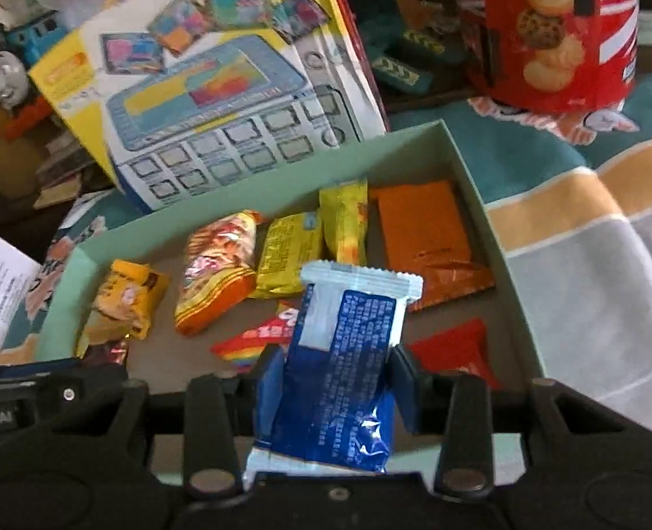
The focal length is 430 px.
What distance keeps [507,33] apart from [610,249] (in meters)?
0.203

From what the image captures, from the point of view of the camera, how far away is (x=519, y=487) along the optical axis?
0.051 metres

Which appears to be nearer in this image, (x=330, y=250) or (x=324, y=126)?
(x=330, y=250)

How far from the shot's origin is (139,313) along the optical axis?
35.0 cm

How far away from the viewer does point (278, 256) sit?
33.1cm

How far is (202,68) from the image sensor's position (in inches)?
13.52

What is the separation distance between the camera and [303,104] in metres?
0.379

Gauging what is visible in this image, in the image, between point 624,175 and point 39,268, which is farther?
point 39,268

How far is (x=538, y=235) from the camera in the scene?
284 mm

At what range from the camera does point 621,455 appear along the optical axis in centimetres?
5.3

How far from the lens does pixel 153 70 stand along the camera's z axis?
34.1 centimetres

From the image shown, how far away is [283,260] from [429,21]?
0.436 metres

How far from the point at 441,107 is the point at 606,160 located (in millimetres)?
189

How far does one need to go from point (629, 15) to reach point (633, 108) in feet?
0.335

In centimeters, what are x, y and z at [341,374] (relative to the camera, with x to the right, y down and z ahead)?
(0.5, 3.8, 14.4)

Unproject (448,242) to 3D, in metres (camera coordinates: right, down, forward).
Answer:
(0.082, -0.015, 0.282)

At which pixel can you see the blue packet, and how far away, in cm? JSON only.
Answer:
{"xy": [349, 361], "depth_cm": 14.6}

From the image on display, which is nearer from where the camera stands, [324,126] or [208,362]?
[208,362]
